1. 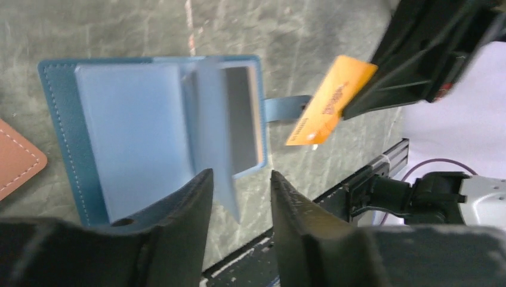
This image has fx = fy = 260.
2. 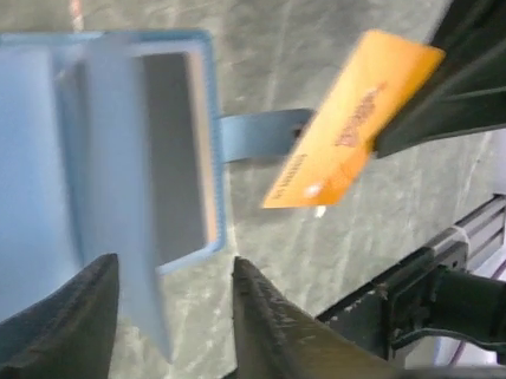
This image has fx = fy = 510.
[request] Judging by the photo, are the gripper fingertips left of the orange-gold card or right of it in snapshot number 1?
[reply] Left.
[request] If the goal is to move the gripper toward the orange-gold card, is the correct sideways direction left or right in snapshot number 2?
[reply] Right.
